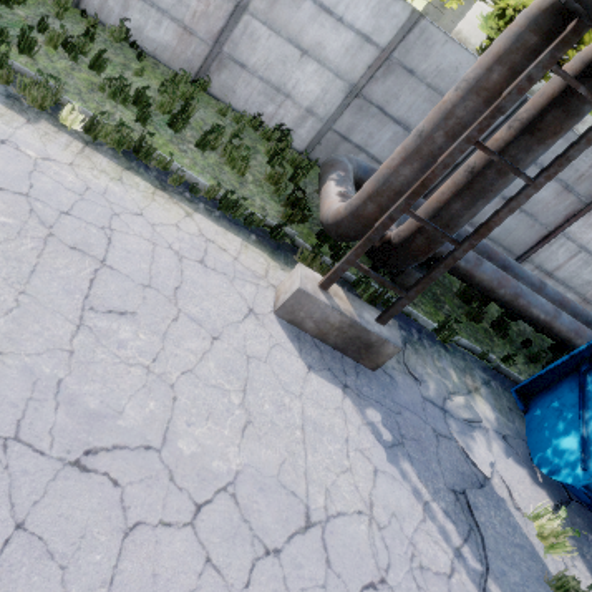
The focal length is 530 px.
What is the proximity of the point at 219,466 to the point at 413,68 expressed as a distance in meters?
8.69

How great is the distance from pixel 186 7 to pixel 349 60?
3465mm

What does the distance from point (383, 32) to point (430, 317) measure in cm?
561

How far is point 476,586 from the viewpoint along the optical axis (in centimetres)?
656

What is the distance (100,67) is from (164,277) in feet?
15.3

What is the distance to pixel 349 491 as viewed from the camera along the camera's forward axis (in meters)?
6.20

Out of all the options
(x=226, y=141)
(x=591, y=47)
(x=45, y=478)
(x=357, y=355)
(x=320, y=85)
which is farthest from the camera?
(x=320, y=85)

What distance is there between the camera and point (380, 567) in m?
5.82

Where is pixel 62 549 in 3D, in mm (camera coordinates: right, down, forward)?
(-1726, 1829, 3954)

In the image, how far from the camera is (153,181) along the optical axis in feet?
25.0

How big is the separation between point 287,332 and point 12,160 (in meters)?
4.18

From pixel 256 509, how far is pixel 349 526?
1153 mm

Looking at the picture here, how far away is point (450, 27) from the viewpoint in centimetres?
6374

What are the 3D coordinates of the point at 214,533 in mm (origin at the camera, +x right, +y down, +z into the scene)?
(-738, 2022, 4843)

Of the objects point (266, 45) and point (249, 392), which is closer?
point (249, 392)

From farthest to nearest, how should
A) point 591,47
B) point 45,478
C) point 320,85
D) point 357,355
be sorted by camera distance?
point 320,85 → point 357,355 → point 591,47 → point 45,478

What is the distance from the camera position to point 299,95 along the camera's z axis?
11.0 metres

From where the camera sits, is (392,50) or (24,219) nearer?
(24,219)

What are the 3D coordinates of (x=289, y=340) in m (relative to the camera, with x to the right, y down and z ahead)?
(-0.13, 0.56, 7.24)

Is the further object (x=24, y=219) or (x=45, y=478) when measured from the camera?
(x=24, y=219)

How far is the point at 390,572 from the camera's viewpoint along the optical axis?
587 centimetres

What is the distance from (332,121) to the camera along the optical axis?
11.3 metres

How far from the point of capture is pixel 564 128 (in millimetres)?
6414
